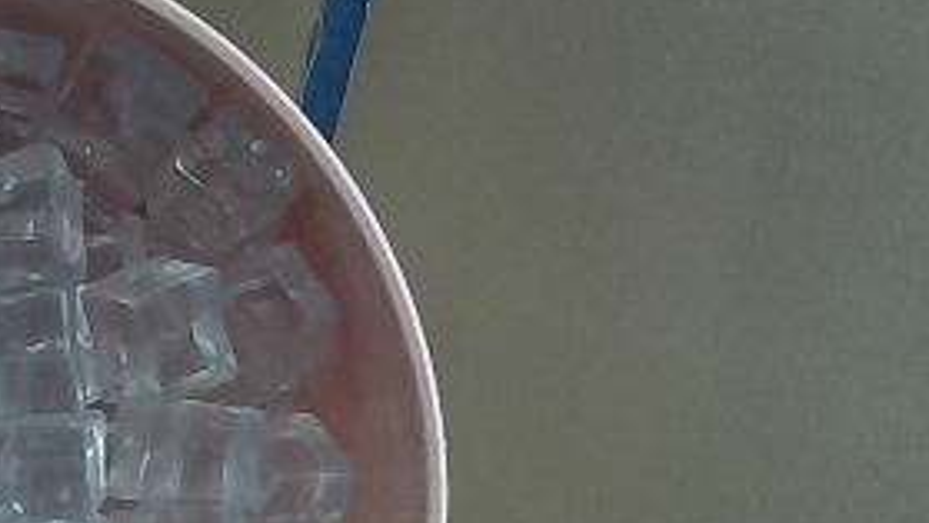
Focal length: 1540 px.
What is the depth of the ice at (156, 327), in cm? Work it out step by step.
Actual size ≈ 2.7 cm
Opposite edges: (146, 260), (167, 395)
Apparent size = √((167 − 146)² + (395 − 260)²) = 137 px
Depth = focal length × actual size / apparent size = 1540 × 2.7 / 137 = 30.4 cm
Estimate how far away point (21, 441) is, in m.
0.301
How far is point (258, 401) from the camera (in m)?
0.313
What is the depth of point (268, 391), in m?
0.314
